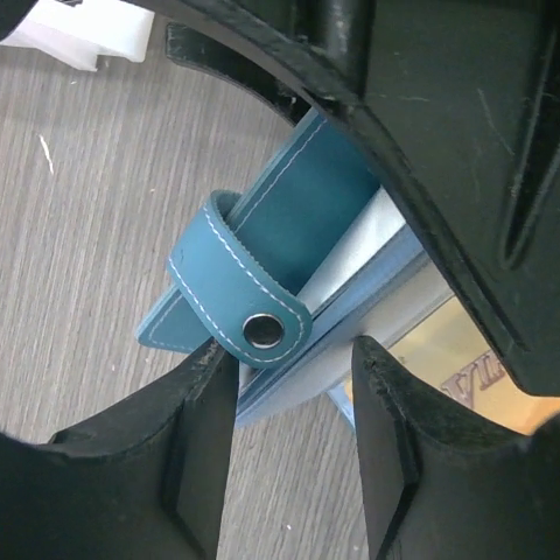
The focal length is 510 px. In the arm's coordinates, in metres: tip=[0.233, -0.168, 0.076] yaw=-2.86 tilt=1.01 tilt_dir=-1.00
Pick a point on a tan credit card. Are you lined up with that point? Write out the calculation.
Tan credit card: pixel (445, 352)
Spot straight below the gripper: (293, 343)
Offset right in the picture ~ 0.035 m
Offset up in the picture ~ -0.005 m
Picture right, in the arm's axes = (cos(yaw), sin(yaw)) = (cos(-2.86), sin(-2.86)) = (-0.961, -0.278)
Picture up, in the arm's axes = (-sin(yaw), cos(yaw)) = (0.278, -0.961)
Move = offset right * picture right + offset up * picture up = 0.035 * (-0.961, -0.278) + (-0.005) * (0.278, -0.961) = (-0.035, -0.005) m
Goal = tip + move = (0.233, -0.168) + (-0.035, -0.005) = (0.198, -0.173) m
Length of the move = sqrt((-0.035)**2 + (-0.005)**2) = 0.035 m
Lined up (within 0.02 m)? 0.035 >= 0.02, so no
